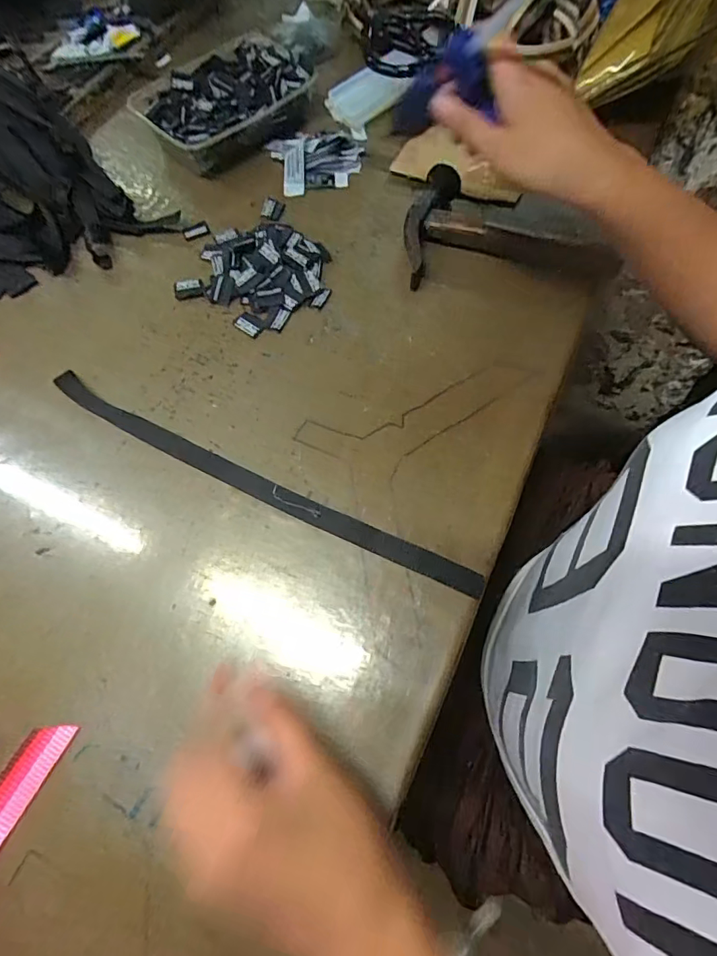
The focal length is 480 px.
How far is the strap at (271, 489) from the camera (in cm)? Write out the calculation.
Endpoints: (54, 381), (481, 594)
Physical span: about 34.8 cm
Apparent span = sqrt((481 - 54)^2 + (594 - 381)^2) = 477 px
Depth = focal length * physical span / apparent span = 480 * 34.8 / 477 = 35.0 cm
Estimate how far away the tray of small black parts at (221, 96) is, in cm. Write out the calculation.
Endpoints: (160, 141), (301, 63)
Physical span: about 16.4 cm
Apparent span = sqrt((301 - 160)^2 + (141 - 63)^2) = 161 px
Depth = focal length * physical span / apparent span = 480 * 16.4 / 161 = 48.9 cm
